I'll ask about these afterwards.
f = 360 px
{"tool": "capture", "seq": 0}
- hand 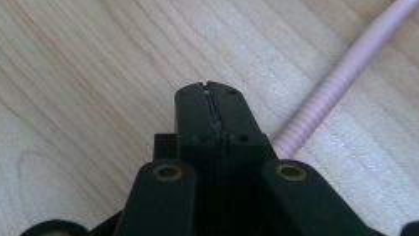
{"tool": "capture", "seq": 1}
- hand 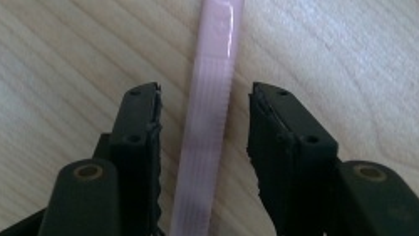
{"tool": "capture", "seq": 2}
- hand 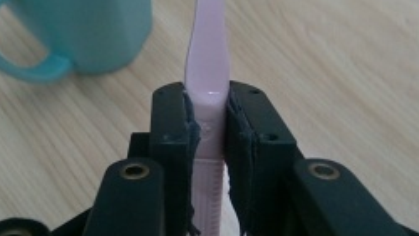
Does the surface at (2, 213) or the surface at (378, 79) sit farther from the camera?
the surface at (378, 79)
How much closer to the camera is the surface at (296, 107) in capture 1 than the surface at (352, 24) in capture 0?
4.0 cm
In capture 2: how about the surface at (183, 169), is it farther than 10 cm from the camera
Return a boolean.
false
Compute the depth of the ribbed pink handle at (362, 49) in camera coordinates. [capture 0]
about 12.6 cm
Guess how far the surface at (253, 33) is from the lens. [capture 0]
about 12.9 cm
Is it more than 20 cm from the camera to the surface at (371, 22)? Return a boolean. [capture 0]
false
